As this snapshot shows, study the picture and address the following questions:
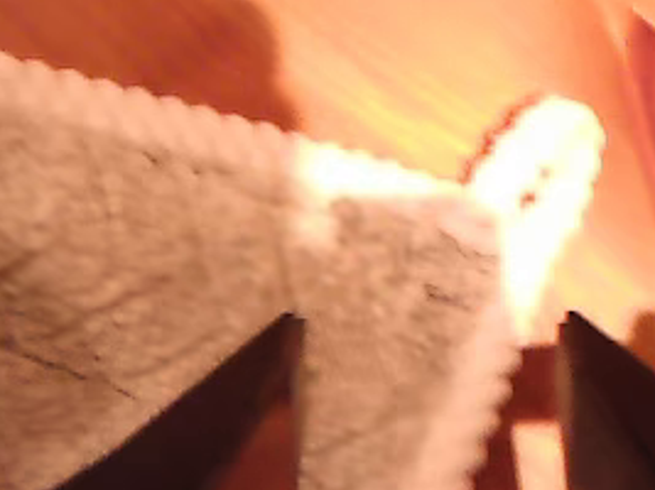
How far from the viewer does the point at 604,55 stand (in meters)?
0.224

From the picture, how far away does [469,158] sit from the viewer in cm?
22.1

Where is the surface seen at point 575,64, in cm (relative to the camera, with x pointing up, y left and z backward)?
(3.7, -5.1, -22.4)

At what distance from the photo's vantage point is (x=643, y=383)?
4.38 inches

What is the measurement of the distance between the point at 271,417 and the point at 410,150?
0.384 feet

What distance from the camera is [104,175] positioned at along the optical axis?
0.212m

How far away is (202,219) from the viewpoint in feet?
0.692

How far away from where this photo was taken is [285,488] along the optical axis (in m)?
0.122

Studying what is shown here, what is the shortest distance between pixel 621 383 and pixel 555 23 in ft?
0.423

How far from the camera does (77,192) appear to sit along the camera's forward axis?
0.695 feet

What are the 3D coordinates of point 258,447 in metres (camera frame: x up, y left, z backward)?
(-0.019, 0.006, -0.109)

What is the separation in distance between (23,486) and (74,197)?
52 mm

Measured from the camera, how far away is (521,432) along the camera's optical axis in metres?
0.221

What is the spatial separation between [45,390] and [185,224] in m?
0.038

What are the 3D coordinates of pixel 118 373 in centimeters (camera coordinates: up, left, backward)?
(-2.3, 3.8, -21.2)

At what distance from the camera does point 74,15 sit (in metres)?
0.219
